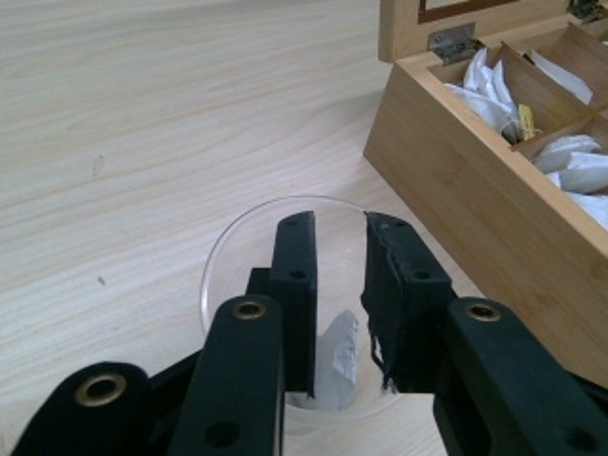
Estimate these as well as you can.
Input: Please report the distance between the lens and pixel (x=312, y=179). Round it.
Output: Roughly 27 centimetres.
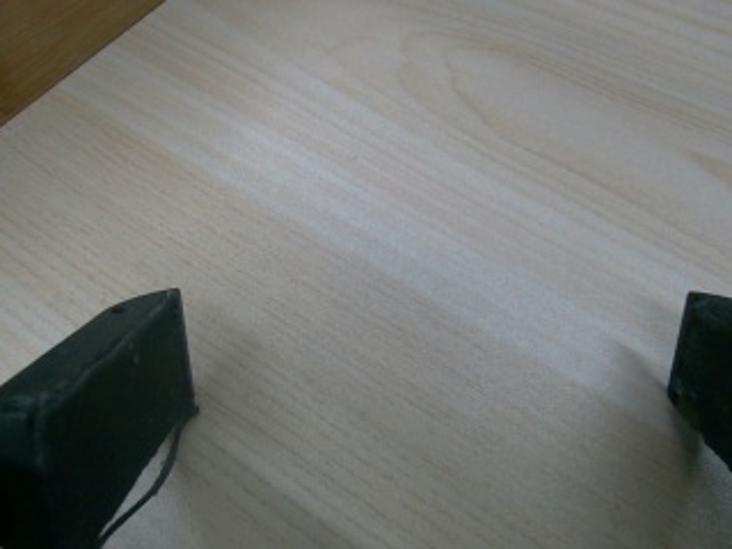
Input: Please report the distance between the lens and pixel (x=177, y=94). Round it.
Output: Roughly 17 centimetres.
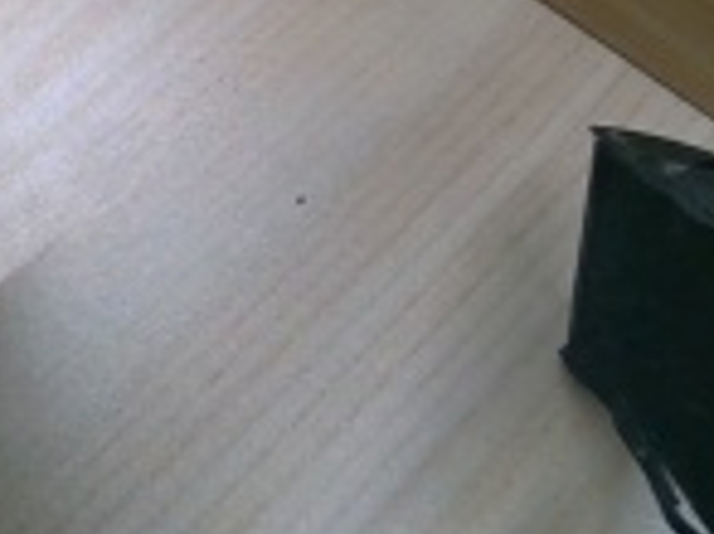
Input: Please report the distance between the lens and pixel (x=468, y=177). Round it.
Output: Roughly 12 centimetres.
